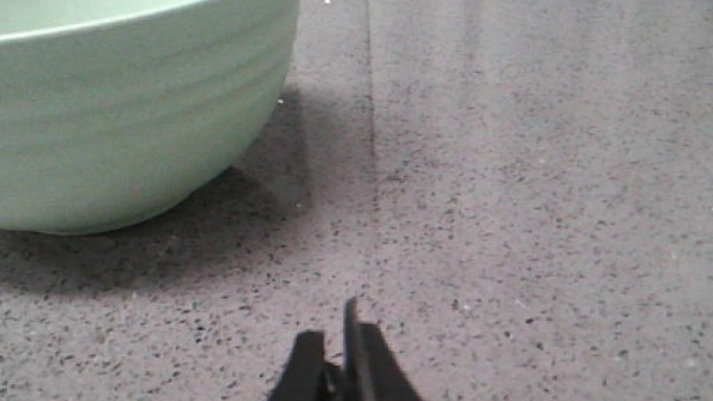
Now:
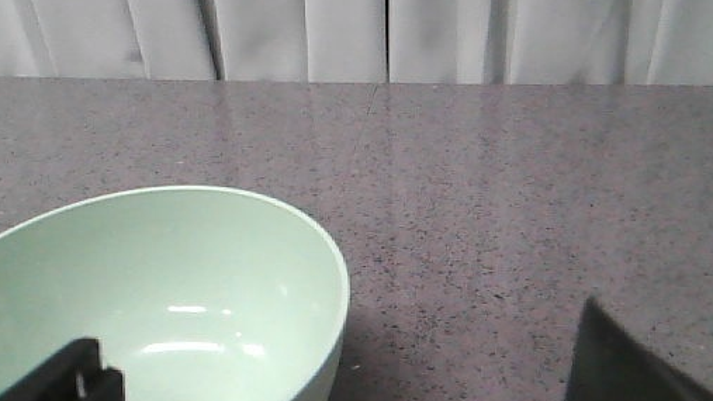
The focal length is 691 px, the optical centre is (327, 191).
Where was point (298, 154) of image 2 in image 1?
out of view
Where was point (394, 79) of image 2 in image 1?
out of view
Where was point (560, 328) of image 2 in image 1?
[545, 89]
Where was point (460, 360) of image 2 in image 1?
[436, 114]
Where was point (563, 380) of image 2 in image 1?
[548, 121]
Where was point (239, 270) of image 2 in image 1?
hidden
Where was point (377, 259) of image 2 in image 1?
[349, 55]
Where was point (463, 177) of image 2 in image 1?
[442, 1]
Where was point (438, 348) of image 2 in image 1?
[412, 107]
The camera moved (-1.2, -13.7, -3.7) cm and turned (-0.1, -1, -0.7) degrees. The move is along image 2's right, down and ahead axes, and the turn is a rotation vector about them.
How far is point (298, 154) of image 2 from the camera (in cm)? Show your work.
Match in image 1: out of view, so can't triangulate
Depth ≈ 64.0 cm
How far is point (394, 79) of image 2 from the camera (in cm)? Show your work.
Match in image 1: out of view, so can't triangulate
Depth ≈ 77.2 cm
